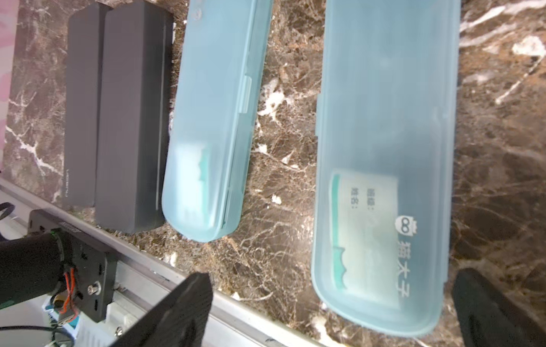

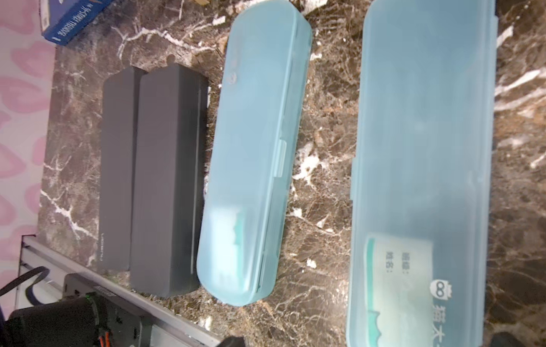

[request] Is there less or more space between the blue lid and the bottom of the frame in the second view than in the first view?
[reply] less
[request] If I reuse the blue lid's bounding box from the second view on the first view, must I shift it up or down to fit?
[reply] up
